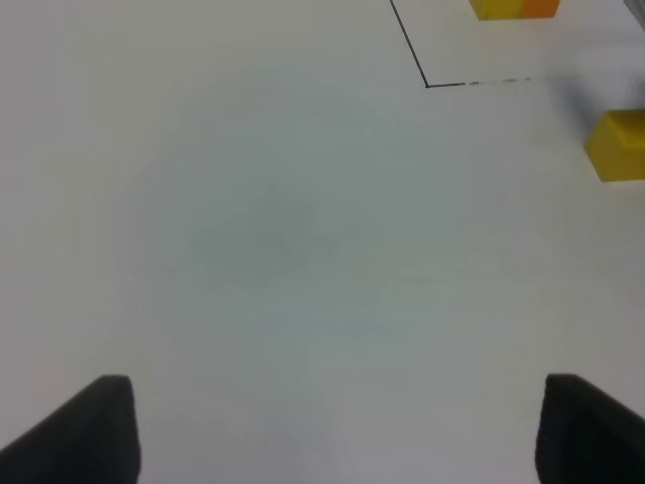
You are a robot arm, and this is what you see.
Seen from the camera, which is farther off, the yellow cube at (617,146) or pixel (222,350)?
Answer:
the yellow cube at (617,146)
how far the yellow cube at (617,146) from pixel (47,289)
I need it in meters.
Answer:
0.395 meters
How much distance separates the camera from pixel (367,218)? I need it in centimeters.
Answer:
42.5 centimeters
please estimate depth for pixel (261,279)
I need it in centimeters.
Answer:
39.4 centimeters
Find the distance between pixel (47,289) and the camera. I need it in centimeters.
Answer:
38.7 centimeters
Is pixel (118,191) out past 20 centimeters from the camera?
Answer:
yes
